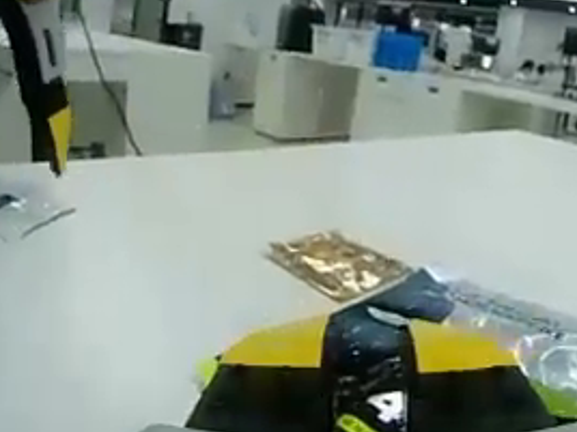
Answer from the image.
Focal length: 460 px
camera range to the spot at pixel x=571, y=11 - 3.641 m.
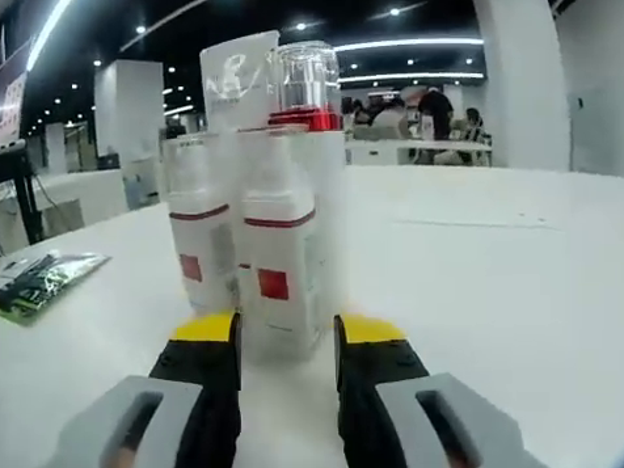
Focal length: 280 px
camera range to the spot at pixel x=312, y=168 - 0.129 m.
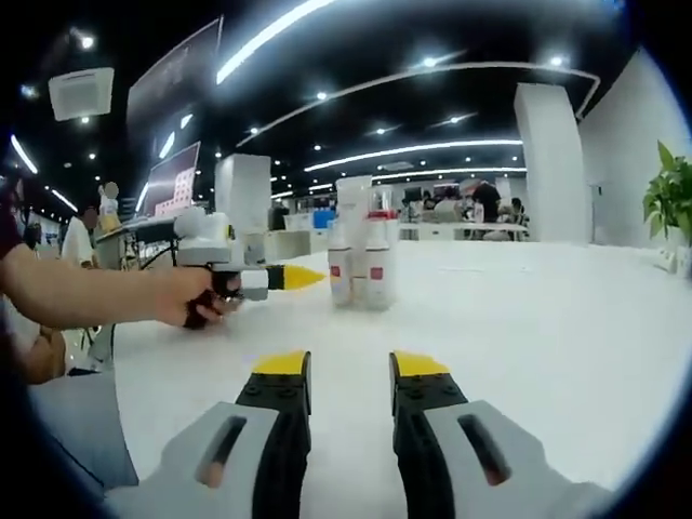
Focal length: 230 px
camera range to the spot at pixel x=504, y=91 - 2.056 m.
